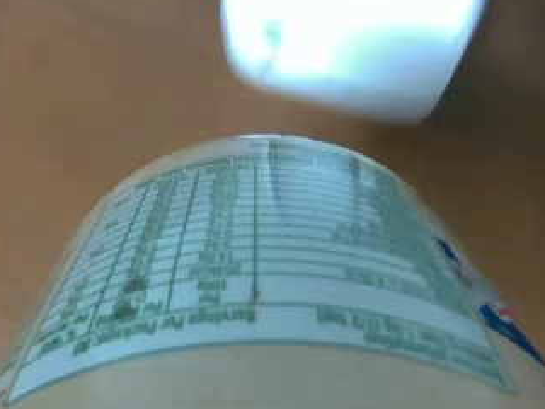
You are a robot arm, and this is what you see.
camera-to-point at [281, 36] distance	19.5 cm
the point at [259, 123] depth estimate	25.1 cm
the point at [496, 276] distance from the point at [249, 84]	13.5 cm
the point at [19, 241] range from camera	24.9 cm
